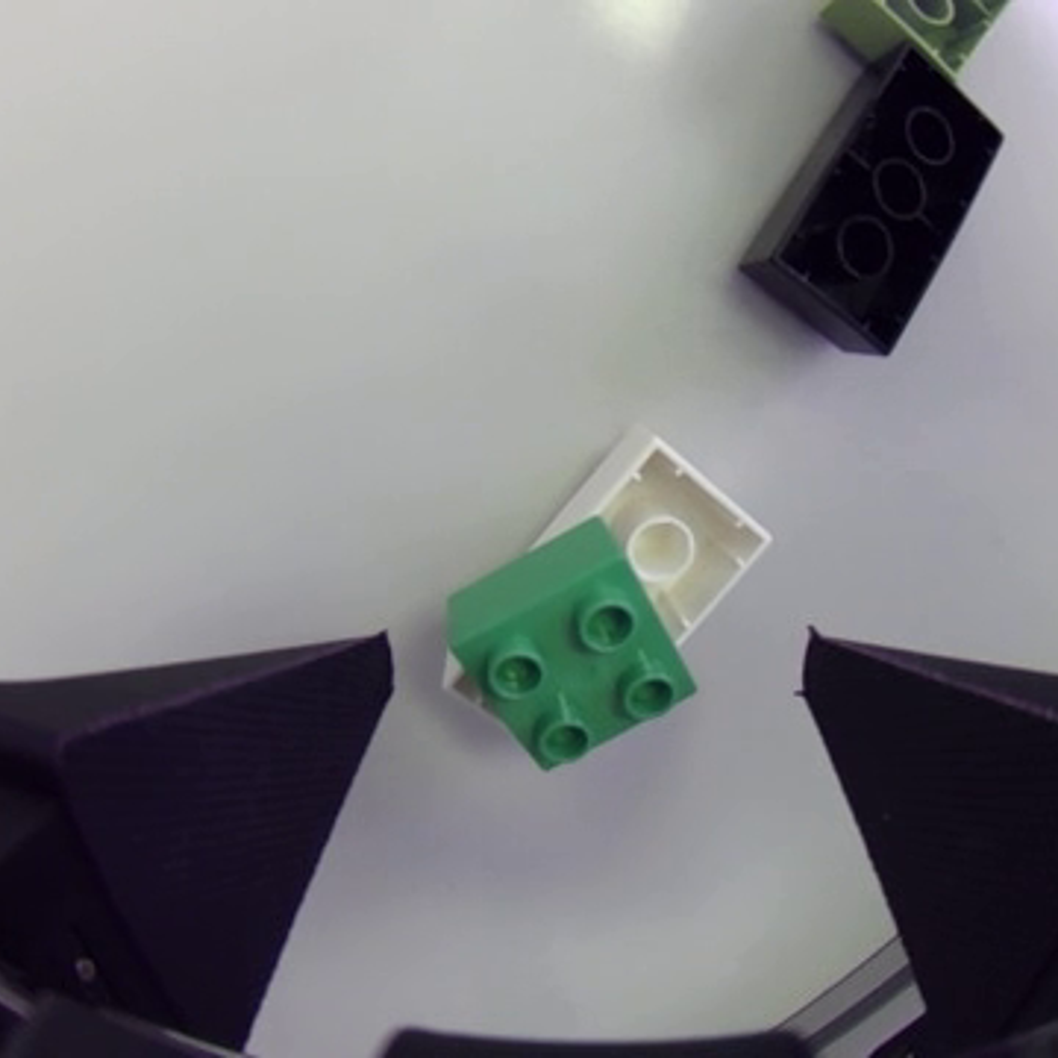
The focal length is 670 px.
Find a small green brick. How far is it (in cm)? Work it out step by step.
Position in the image: (559, 642)
Edge pixels: (483, 695), (650, 602)
Size in the image = √((650 - 483)² + (695 - 602)²) = 191 px
Physical size ≈ 3.0 cm
Distance from the camera = focal length · physical size / size in the image = 670 · 3.0 / 191 = 10.5 cm
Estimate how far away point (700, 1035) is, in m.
0.197
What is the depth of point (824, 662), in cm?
10.4
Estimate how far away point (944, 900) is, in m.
0.062
